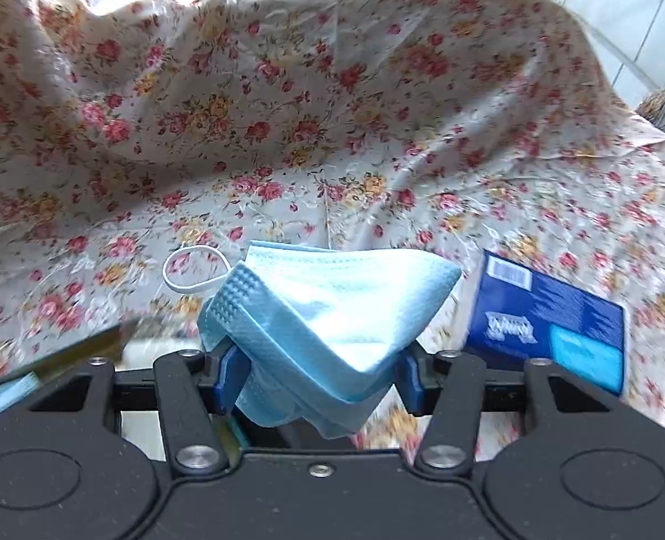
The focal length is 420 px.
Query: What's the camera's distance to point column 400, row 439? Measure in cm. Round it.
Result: 30 cm
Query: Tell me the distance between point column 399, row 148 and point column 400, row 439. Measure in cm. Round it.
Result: 32 cm
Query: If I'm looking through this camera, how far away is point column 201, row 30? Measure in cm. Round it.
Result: 35 cm
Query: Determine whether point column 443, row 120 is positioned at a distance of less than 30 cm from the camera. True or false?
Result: False
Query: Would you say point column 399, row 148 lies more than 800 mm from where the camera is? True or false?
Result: False
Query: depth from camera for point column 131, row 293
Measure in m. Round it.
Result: 0.35 m
